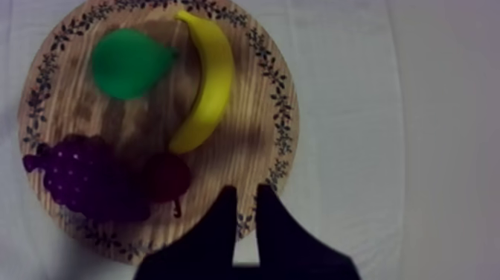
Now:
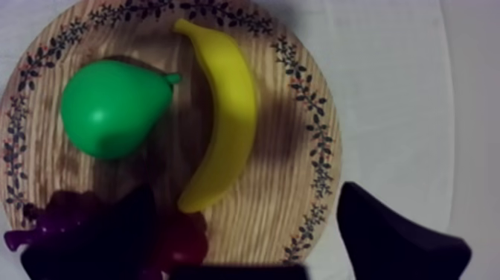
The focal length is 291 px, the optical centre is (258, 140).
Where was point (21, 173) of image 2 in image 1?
[42, 116]
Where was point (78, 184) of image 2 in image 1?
[88, 128]
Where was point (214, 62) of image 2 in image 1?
[205, 39]
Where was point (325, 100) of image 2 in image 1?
[285, 77]
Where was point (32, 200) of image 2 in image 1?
[47, 140]
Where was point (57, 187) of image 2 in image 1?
[70, 130]
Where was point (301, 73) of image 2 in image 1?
[267, 56]
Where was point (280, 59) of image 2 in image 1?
[252, 44]
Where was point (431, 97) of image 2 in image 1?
[377, 85]
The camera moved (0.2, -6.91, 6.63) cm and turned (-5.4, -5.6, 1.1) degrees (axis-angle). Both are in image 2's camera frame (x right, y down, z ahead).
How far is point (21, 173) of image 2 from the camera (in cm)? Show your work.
Match in image 1: (42, 116)
Lens distortion: too large to triangulate
Estimated depth ≈ 17.7 cm
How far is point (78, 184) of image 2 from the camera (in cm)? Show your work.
Match in image 1: (88, 128)
Lens distortion: too large to triangulate
Estimated depth ≈ 20.0 cm
